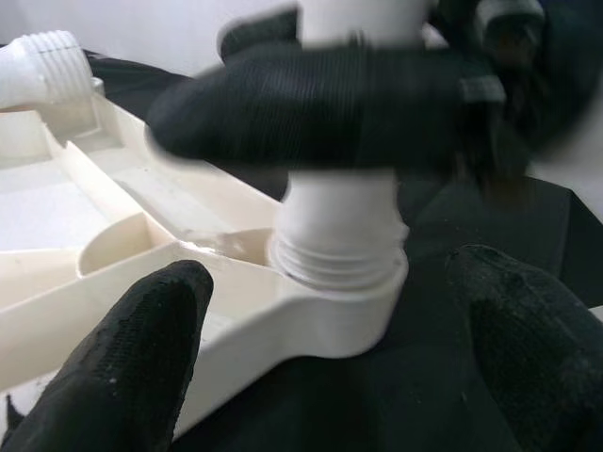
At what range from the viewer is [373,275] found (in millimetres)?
163

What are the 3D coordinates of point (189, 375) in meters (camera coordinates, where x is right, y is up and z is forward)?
(-0.024, -0.030, 0.078)

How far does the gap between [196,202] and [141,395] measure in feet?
0.750

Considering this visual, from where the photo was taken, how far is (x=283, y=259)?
164 mm

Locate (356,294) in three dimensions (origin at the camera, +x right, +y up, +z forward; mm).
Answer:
(21, -28, 163)

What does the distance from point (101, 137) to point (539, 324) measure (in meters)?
0.366

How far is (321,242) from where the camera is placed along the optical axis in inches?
6.14

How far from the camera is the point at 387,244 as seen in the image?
163 mm

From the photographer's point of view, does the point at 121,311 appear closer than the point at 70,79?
Yes

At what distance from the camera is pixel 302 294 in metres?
0.157

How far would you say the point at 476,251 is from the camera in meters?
0.094

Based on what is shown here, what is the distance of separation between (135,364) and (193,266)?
34 millimetres

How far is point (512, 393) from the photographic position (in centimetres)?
7.1

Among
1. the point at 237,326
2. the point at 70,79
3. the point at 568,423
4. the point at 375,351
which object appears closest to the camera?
the point at 568,423

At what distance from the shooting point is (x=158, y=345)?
7.1 cm

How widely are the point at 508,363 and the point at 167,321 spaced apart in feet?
0.216

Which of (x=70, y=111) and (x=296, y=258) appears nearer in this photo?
(x=296, y=258)

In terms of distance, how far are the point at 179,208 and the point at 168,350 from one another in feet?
0.707

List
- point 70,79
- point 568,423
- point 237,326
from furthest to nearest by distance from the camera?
point 70,79, point 237,326, point 568,423

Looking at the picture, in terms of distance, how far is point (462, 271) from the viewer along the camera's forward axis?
0.301ft

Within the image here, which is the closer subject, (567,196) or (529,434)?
(529,434)

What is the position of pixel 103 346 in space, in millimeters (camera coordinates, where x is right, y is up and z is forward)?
(-32, -19, 61)

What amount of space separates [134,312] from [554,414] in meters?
0.073
